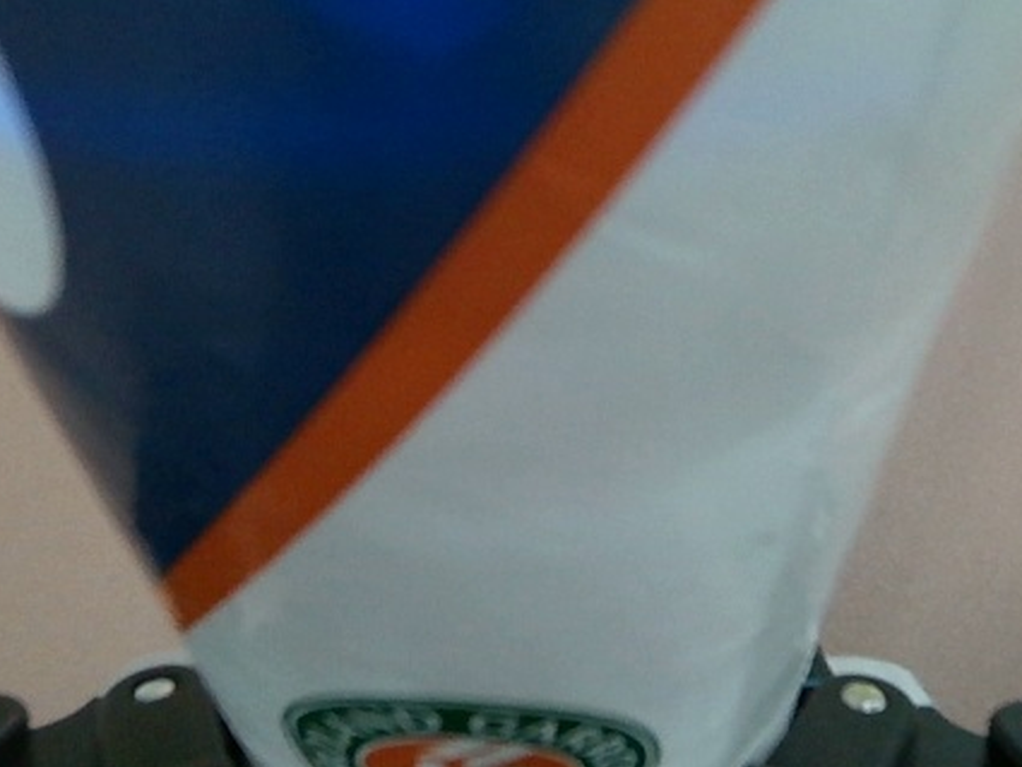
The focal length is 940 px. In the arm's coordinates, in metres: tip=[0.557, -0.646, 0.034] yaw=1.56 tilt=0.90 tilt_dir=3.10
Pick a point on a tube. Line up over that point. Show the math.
Tube: pixel (602, 414)
Spot straight below the gripper: (526, 629)
Offset right in the picture ≈ 0.010 m
Offset up in the picture ≈ -0.016 m, ignoring height (the point only appears above the landing spot because of the viewpoint)
Picture right, in the arm's axes = (cos(yaw), sin(yaw)) = (cos(1.56), sin(1.56)) = (0.011, 1.000)
Picture up, in the arm's axes = (-sin(yaw), cos(yaw)) = (-1.000, 0.011)
Move = offset right × picture right + offset up × picture up = 0.010 × (0.011, 1.000) + (-0.016) × (-1.000, 0.011) = (0.016, 0.010) m
Goal = tip + move = (0.557, -0.646) + (0.016, 0.010) = (0.573, -0.636) m
Length of the move = √(0.016² + 0.010²) = 0.019 m
Lined up already (within 0.02 m)? 0.019 < 0.02, so yes
